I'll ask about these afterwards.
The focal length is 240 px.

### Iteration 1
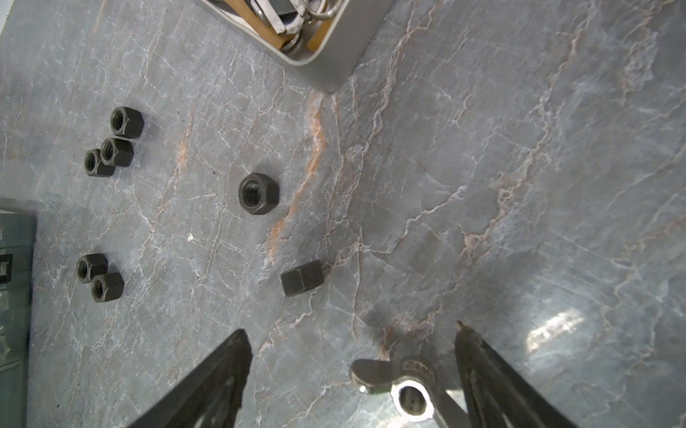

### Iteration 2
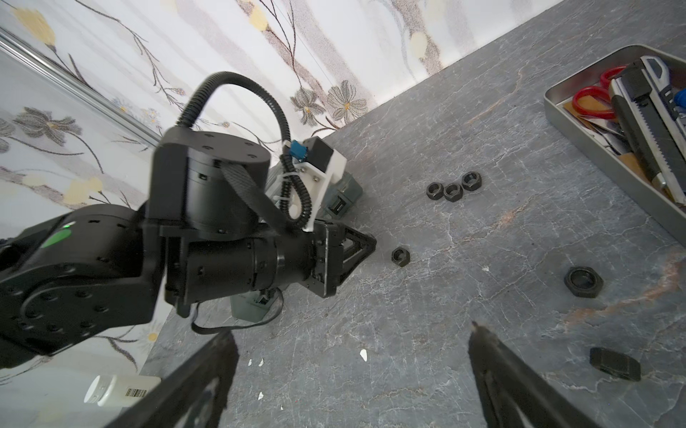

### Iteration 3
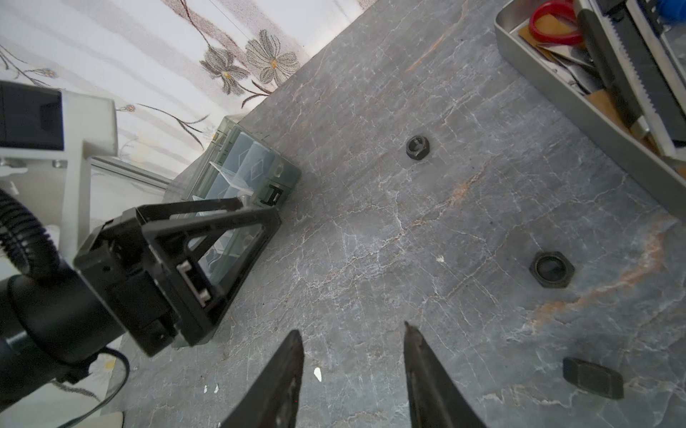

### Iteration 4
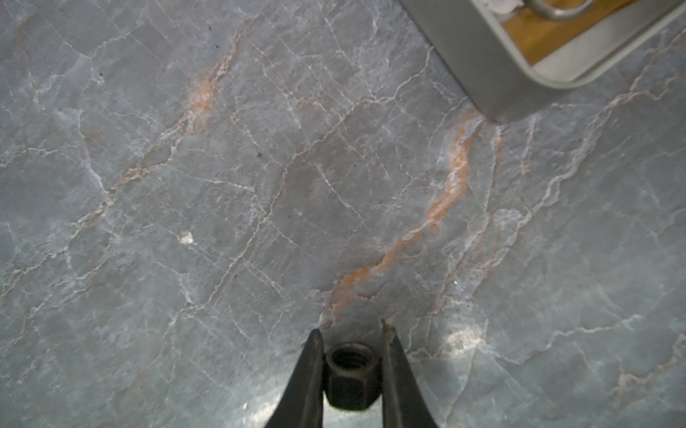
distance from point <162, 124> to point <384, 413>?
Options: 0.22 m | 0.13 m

0.13 m

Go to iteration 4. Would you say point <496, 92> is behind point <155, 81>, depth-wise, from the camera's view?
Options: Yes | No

No

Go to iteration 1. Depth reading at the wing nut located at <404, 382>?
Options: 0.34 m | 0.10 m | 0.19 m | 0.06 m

0.10 m

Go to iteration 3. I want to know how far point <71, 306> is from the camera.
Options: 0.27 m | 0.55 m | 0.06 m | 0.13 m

0.13 m

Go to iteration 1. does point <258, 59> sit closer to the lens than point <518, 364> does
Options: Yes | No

No

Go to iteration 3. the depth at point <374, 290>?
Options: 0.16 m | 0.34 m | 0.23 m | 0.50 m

0.23 m

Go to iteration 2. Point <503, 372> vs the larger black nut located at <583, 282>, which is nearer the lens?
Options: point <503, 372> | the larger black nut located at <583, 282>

point <503, 372>

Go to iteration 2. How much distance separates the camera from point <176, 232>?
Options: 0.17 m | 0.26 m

0.17 m

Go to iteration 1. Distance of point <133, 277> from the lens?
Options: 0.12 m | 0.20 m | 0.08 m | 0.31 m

0.20 m

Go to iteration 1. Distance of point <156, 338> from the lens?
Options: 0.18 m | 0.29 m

0.18 m

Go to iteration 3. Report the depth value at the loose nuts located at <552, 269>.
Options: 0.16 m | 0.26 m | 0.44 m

0.16 m

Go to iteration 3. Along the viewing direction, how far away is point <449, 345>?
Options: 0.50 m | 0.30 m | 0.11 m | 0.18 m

0.18 m

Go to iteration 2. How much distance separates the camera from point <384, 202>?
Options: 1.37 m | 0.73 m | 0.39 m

0.39 m

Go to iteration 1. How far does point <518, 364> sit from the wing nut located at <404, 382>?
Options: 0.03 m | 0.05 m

0.05 m

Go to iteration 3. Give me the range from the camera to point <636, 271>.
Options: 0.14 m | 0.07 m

0.14 m

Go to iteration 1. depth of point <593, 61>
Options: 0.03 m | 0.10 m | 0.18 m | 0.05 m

0.10 m

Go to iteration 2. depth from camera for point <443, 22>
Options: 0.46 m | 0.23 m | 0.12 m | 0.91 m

0.46 m

